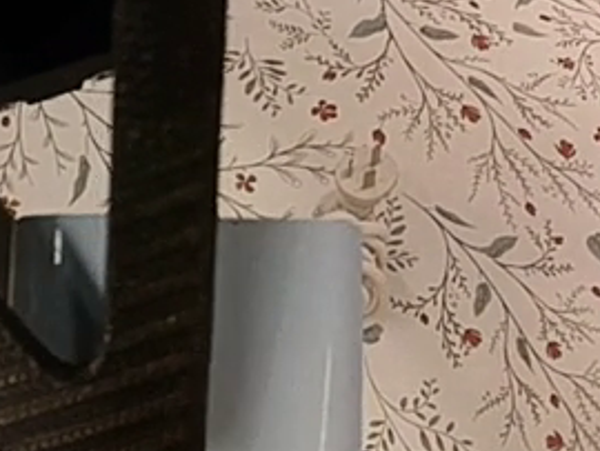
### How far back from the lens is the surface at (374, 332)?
41.7 cm

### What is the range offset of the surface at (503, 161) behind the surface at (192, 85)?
43.6 cm

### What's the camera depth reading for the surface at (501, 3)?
58.3 cm

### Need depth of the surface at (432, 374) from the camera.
41.2 cm

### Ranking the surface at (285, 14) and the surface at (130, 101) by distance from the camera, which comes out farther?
the surface at (285, 14)

